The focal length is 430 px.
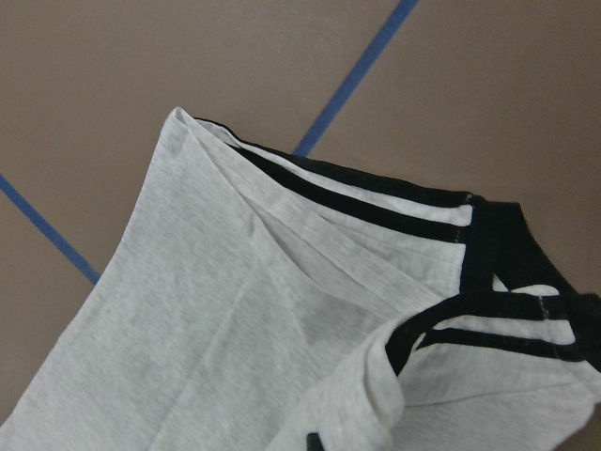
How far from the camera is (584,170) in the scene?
0.796 ft

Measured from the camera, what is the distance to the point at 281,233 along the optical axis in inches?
11.39

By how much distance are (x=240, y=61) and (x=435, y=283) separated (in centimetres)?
20.1

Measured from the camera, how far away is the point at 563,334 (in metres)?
0.232

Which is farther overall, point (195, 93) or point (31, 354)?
point (31, 354)

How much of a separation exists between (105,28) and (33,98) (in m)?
0.088

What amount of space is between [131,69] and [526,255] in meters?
0.307

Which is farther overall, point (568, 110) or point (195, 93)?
point (195, 93)

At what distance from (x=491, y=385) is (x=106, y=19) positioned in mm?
377

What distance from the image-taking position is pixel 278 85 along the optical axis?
29.9cm

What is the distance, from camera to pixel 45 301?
348mm

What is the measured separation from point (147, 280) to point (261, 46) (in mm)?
186

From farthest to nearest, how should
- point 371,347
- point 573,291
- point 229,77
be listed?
1. point 229,77
2. point 573,291
3. point 371,347

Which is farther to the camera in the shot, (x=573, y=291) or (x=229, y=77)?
(x=229, y=77)

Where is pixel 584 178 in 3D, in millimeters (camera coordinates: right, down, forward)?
(158, -25, 243)

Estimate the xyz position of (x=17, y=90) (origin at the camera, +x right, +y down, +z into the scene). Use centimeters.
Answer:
(-24.3, -11.4, 36.9)

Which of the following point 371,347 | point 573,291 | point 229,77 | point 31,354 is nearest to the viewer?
point 371,347

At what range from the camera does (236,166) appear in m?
0.298

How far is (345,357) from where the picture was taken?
271mm

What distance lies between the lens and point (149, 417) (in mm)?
308

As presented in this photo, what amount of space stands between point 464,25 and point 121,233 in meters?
0.278

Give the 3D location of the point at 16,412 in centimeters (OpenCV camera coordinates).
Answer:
(-23.0, 15.2, 34.7)

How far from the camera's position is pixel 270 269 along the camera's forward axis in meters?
0.289
